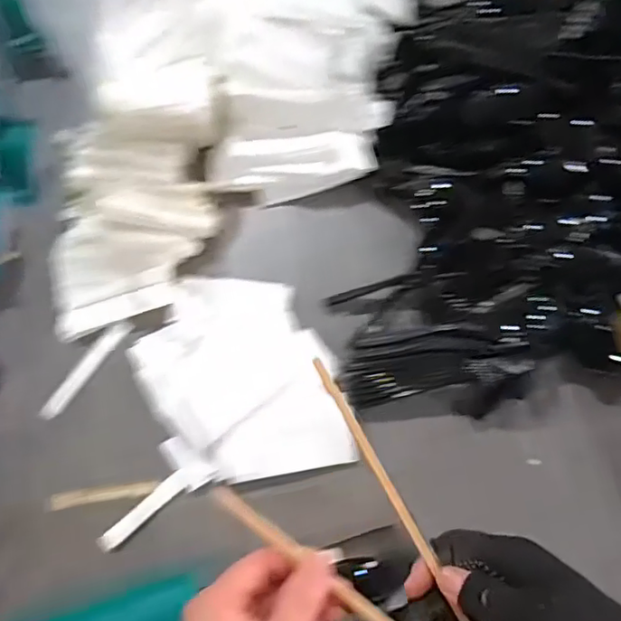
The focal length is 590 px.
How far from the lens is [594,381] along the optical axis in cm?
49.1

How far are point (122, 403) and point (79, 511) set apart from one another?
3.55 inches

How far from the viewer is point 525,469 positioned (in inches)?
18.24

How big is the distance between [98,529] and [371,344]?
247 mm

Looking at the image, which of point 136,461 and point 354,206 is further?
point 354,206

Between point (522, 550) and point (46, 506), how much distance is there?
0.34m

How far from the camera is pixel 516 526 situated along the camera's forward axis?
0.45 meters

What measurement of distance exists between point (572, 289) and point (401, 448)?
0.20 metres

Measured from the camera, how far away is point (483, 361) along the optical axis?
0.46 m

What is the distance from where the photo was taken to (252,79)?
1.727 feet

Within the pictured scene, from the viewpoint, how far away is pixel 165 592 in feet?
1.43

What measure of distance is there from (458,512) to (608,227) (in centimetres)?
25.8

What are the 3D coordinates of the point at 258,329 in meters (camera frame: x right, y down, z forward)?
(-0.042, 0.016, 0.486)

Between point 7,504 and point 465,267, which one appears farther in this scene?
point 465,267

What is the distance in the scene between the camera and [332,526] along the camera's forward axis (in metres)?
0.45

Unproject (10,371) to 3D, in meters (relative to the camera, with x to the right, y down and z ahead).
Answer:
(-0.241, 0.049, 0.475)

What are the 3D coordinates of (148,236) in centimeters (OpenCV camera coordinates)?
(-13.5, -6.1, 49.3)

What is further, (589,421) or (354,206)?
(354,206)

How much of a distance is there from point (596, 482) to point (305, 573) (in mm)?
272

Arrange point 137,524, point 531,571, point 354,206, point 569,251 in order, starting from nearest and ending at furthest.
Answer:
1. point 531,571
2. point 137,524
3. point 569,251
4. point 354,206

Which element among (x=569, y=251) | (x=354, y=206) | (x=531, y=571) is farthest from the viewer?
(x=354, y=206)

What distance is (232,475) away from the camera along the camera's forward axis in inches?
17.86

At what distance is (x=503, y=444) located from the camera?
1.538 feet
